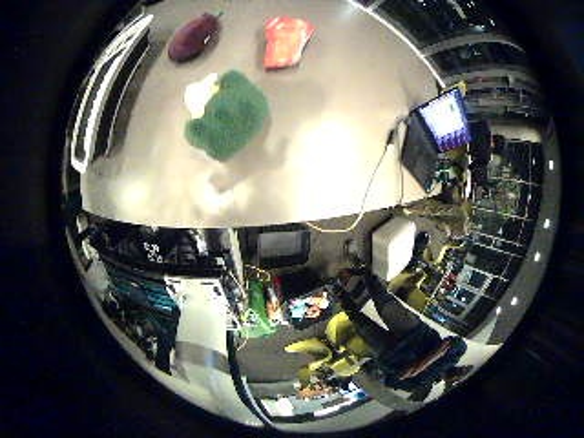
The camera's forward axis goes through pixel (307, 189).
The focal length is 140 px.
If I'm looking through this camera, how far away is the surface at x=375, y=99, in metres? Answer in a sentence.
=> From the viewpoint of this photo, the surface at x=375, y=99 is 0.372 m away.
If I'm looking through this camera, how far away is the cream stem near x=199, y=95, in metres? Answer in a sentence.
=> From the viewpoint of this photo, the cream stem near x=199, y=95 is 0.181 m away.
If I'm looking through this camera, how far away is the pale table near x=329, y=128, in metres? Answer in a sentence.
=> From the viewpoint of this photo, the pale table near x=329, y=128 is 0.319 m away.
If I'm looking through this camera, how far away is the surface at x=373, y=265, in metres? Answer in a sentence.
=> From the viewpoint of this photo, the surface at x=373, y=265 is 1.402 m away.
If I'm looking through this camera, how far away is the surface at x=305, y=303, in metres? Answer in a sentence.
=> From the viewpoint of this photo, the surface at x=305, y=303 is 1.030 m away.
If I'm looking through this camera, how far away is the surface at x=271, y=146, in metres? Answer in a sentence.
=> From the viewpoint of this photo, the surface at x=271, y=146 is 0.271 m away.
